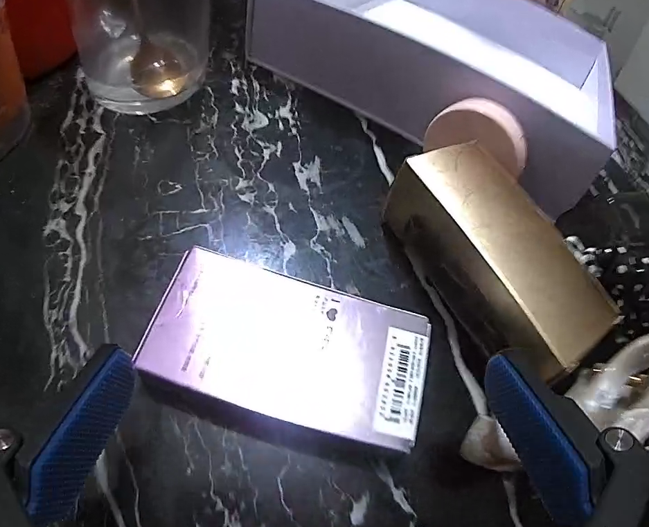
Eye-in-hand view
Q: Estimate the distance between the camera and the flat purple carton @ (x=287, y=352). (Unit: mm) Tell me briefly.
A: Roughly 131mm.
Q: Depth of the spot at pixel (x=10, y=212) from the viewer? (Unit: mm) Tell me briefly.
A: The depth is 155mm.
Q: From the camera, how far is the spoon @ (x=158, y=68)? (Unit: mm) Tell me briefly.
A: It's about 183mm away.
Q: What is the depth value of the gold carton @ (x=501, y=262)? (Unit: mm) Tell me briefly.
A: 138mm, roughly.
Q: From where this photo was taken, how far away is the black marble table @ (x=238, y=186)? (Unit: mm) Tell me briefly.
A: That's 188mm.
Q: What's the range from the camera to the pink round case @ (x=481, y=134)? (Unit: mm) Tell me briefly.
A: About 180mm from the camera.
Q: Guess how far the open lilac box @ (x=418, y=55) is from the lens. (Unit: mm) Tell me briefly.
A: It's about 192mm away.
Q: Depth reading at the spot at pixel (x=282, y=467)? (Unit: mm) Tell me briefly.
A: I'd say 125mm.
